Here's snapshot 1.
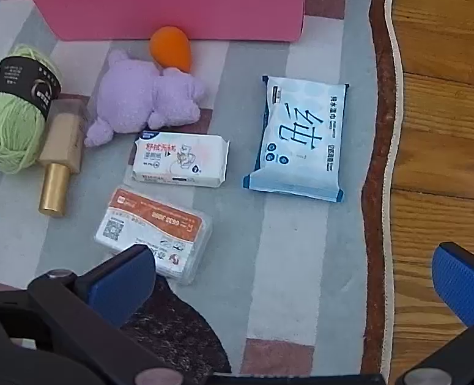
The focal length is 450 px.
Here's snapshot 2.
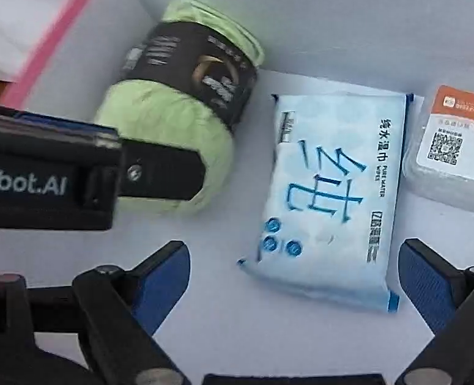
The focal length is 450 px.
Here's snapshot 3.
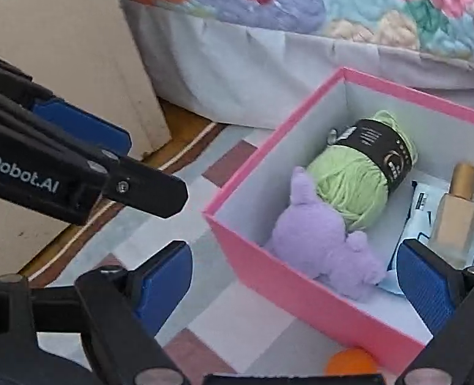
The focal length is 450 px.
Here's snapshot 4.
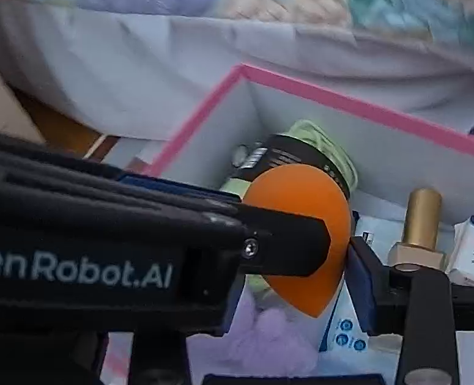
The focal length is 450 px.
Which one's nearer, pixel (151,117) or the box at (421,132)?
I'd say the box at (421,132).
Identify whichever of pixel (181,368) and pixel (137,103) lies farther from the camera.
I think pixel (137,103).
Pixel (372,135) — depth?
It's about 256 millimetres away.
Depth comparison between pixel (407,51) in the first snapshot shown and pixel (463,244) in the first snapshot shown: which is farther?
It's pixel (407,51) in the first snapshot shown.
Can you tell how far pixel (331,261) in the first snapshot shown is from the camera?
It's roughly 359 millimetres from the lens.
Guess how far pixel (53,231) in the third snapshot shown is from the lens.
About 478 millimetres.
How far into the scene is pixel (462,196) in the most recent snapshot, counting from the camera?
Roughly 247 millimetres.
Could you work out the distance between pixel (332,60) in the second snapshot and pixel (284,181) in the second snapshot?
Somewhere around 69 millimetres.
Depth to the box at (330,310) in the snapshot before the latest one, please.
Its depth is about 290 millimetres.
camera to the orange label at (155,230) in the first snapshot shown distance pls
Approximately 356 millimetres.
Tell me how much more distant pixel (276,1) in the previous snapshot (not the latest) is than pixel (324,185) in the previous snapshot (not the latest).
Roughly 53 millimetres.
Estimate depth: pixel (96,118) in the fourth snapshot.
392 millimetres, roughly.
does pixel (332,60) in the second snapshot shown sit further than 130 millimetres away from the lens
yes
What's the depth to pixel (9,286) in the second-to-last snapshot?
Depth: 85 millimetres.
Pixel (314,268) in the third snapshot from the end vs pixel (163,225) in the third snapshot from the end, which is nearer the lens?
Pixel (314,268) in the third snapshot from the end, it seems.
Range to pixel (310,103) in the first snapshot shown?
I'd estimate 390 millimetres.
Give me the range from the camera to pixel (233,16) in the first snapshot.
About 392 millimetres from the camera.
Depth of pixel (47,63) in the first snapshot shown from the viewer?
Maybe 375 millimetres.
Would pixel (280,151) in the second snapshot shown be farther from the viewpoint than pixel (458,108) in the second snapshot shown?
yes
